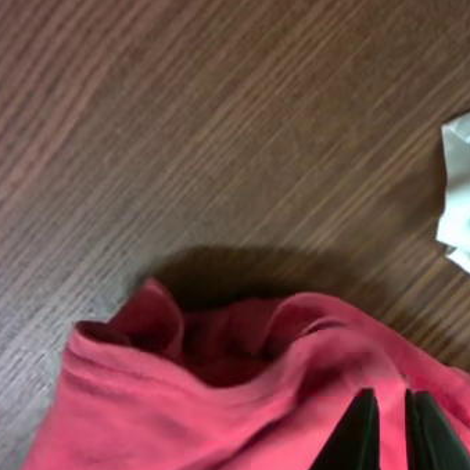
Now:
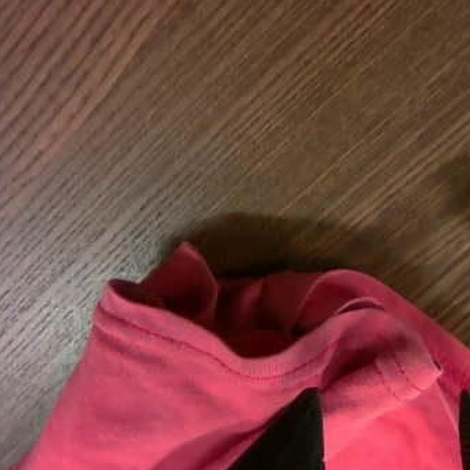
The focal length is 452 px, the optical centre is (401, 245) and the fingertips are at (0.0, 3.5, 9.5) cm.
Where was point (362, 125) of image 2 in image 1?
[314, 153]
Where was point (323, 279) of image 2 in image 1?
[287, 303]
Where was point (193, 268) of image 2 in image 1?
[158, 304]
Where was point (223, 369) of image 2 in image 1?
[194, 400]
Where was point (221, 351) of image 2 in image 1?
[189, 383]
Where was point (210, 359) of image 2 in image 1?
[179, 392]
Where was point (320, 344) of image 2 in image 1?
[288, 367]
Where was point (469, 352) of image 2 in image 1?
[436, 363]
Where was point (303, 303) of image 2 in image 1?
[268, 328]
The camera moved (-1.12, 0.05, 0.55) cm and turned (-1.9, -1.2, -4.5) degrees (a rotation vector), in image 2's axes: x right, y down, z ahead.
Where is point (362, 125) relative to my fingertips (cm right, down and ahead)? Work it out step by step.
In image 1: (314, 153)
Lens distortion: small
With the camera's turn undone = (314, 153) rotated by (1.9, 1.2, 4.5) degrees = (331, 131)
Shift in x = 331 - 362 = -31 px
Pixels from centre = 331 - 401 = -70 px
Depth = (focal length * move right - pixels from centre * move ahead) / shift = (452 * (-1.12) - (-70) * 0.55) / (-31) = (-506.24 - (-38.5)) / (-31) = -467.74 / (-31) = 15.1 cm
Right of the camera = (x - centre x) * depth / focal length = (362 - 401) * 15.1 / 452 = -1.3 cm
Down from the camera = (y - centre y) * depth / focal length = (125 - 245) * 15.1 / 452 = -4.0 cm
From the fingertips = (right, down, depth) - fingertips = (-1.3, -4.0, 15.1) - (0.0, 3.5, 9.5) = (-1.3, -7.5, 5.6) cm
If I closed now, would that point be between the fingertips? no
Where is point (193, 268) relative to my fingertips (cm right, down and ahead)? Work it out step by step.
In image 1: (158, 304)
Lens distortion: small, but the shift is too small to rely on once the turn is undone
Depth by eye ~ 14.5 cm
Right of the camera = (x - centre x) * depth / focal length = (193 - 401) * 14.5 / 452 = -6.7 cm
Down from the camera = (y - centre y) * depth / focal length = (268 - 245) * 14.5 / 452 = 0.7 cm
From the fingertips = (right, down, depth) - fingertips = (-6.7, 0.7, 14.5) - (0.0, 3.5, 9.5) = (-6.7, -2.8, 5.0) cm
If I closed now, would that point be between the fingertips? no
